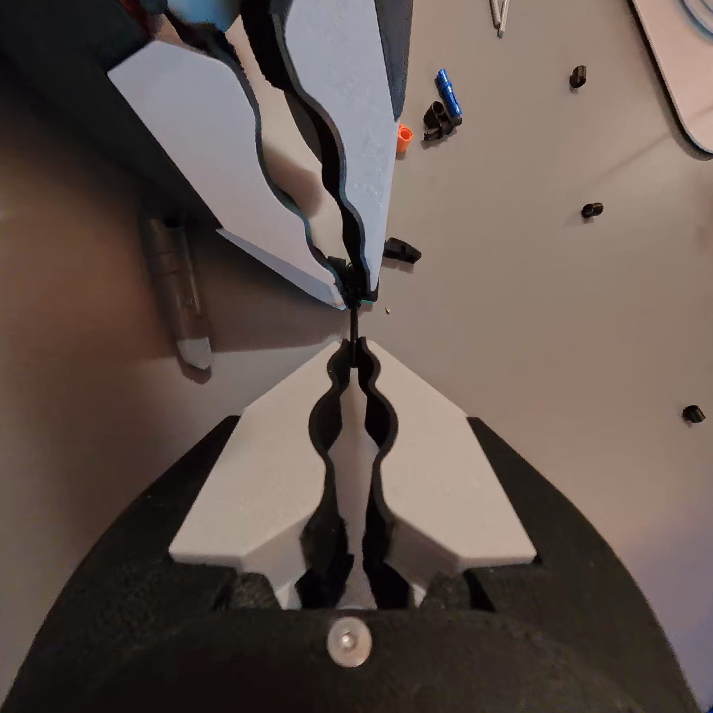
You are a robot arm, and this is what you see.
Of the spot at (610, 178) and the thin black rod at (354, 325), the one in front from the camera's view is the thin black rod at (354, 325).
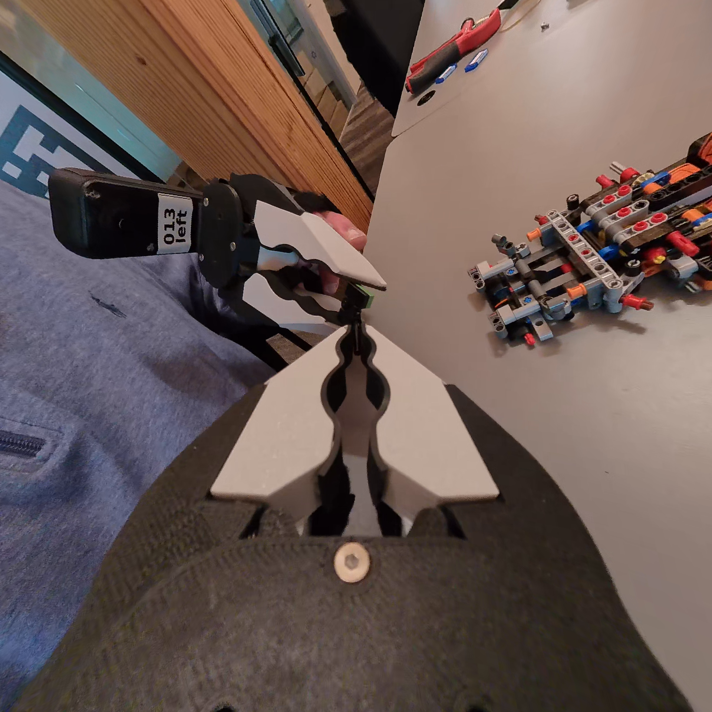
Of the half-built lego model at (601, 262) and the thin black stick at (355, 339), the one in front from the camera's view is the thin black stick.
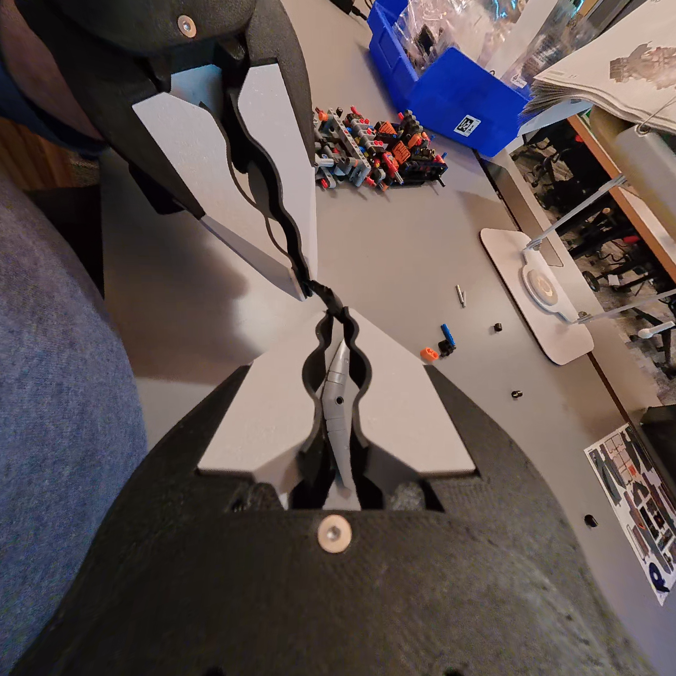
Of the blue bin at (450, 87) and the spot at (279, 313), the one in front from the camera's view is the spot at (279, 313).
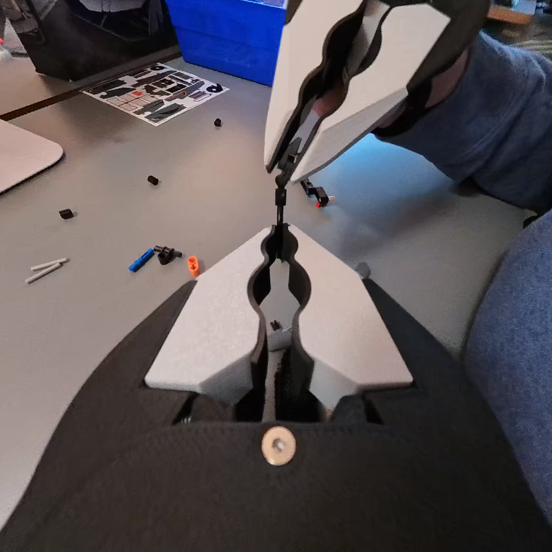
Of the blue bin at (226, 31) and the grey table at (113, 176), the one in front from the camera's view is the grey table.
